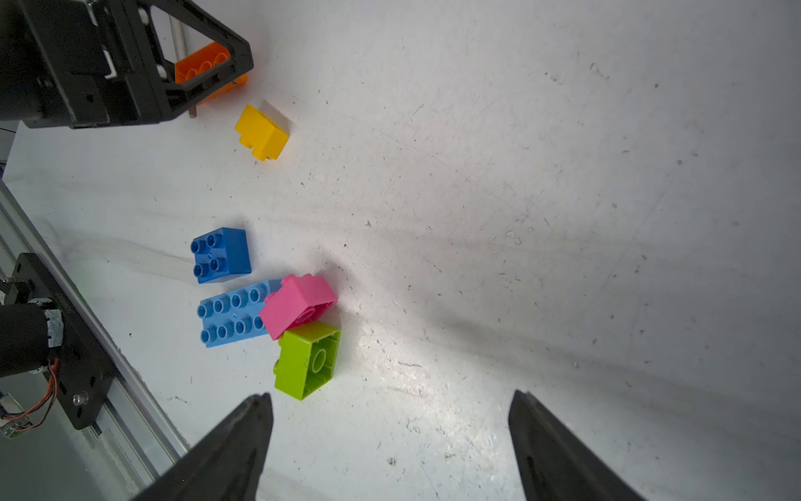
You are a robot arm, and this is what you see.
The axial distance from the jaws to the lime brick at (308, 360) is 48 millimeters.
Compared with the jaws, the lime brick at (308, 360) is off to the left.
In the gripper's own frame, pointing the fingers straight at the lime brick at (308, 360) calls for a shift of 45 millimeters to the left and 30 millimeters down.
